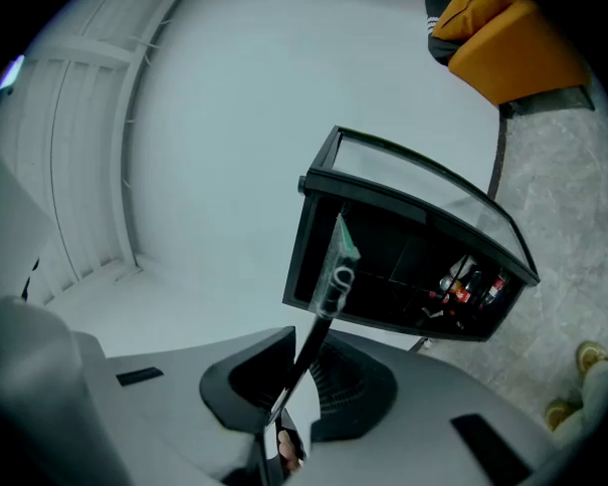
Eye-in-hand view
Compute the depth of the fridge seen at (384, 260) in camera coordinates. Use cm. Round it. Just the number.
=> 66
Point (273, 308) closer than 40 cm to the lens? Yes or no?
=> no
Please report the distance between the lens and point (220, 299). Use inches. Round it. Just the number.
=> 40
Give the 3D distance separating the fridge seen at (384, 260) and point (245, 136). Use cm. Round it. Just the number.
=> 91
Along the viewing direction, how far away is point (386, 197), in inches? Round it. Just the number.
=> 11
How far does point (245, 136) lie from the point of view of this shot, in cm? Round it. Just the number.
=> 64
